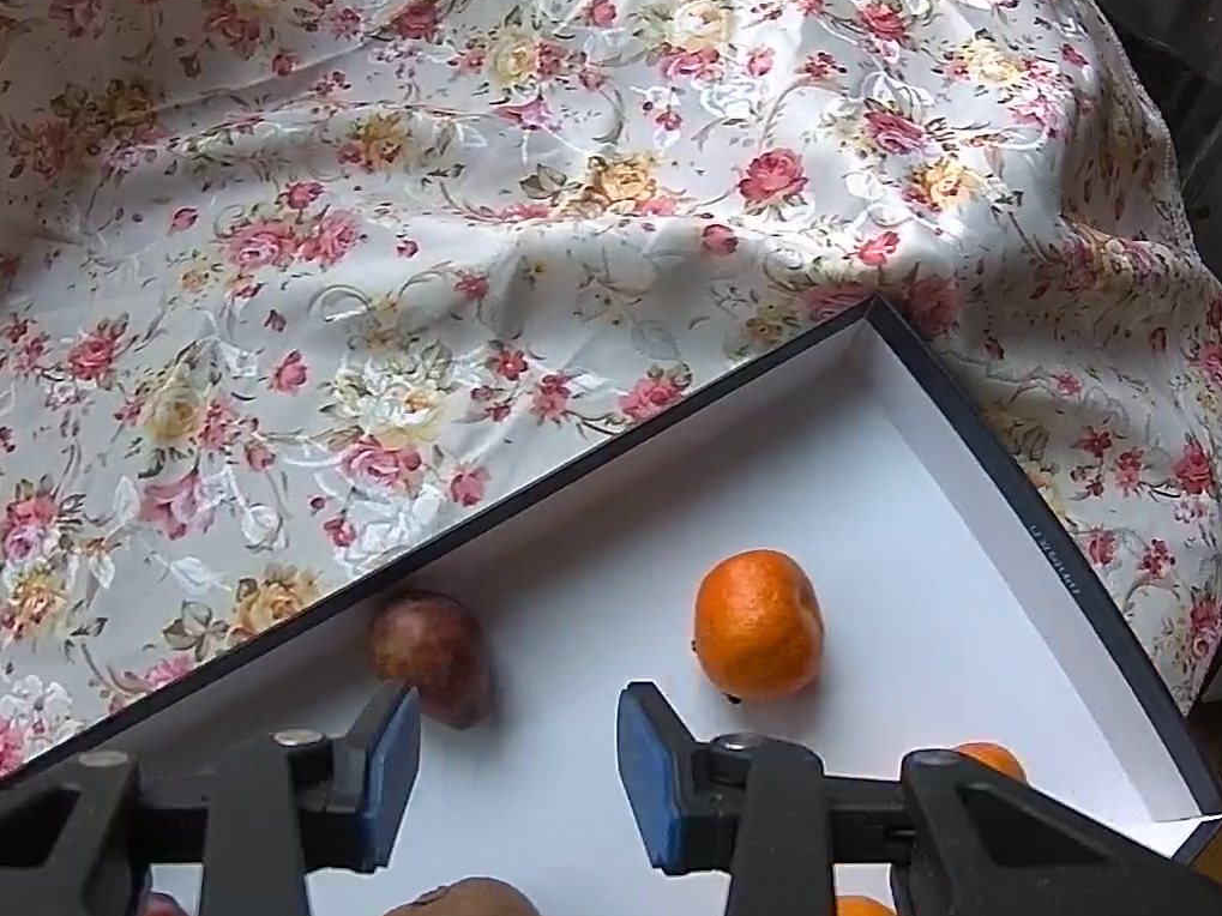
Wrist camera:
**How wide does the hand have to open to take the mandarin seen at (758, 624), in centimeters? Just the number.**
3.7

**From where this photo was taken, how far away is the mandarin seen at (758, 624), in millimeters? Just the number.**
234

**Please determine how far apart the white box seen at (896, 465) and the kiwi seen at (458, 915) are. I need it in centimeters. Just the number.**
20.3

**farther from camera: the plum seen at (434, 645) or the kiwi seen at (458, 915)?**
plum

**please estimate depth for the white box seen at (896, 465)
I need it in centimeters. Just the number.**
29.0

